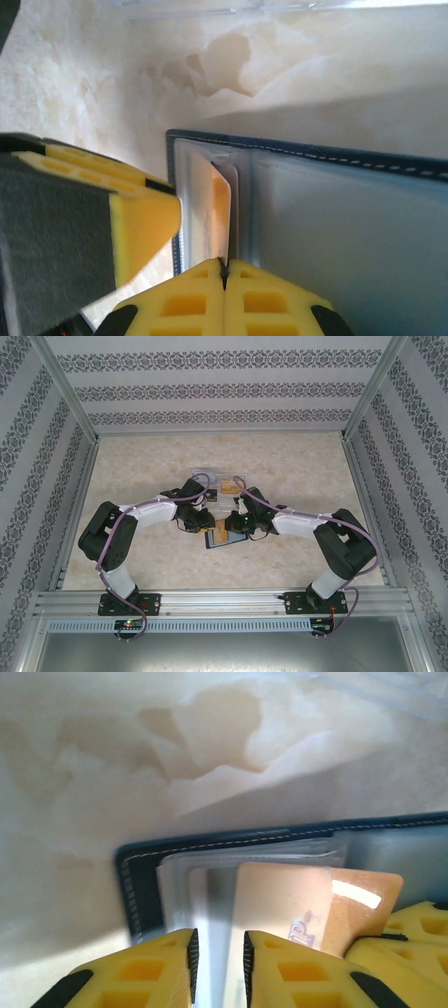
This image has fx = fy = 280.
Operator: Does the yellow-orange credit card seen at column 294, row 896 lie left or right of the jaws? Return JSON.
Robot: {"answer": "right"}
Operator: Looking at this photo, what's the depth of the yellow-orange credit card seen at column 294, row 896? (Unit: cm) Return JSON.
Robot: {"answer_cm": 9.6}
Operator: How far do you have to raise or lower the gripper, in its own frame, to point straight at the yellow-orange credit card seen at column 294, row 896? (Unit: cm) Return JSON. Use signs: + is down.
Robot: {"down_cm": -1.3}
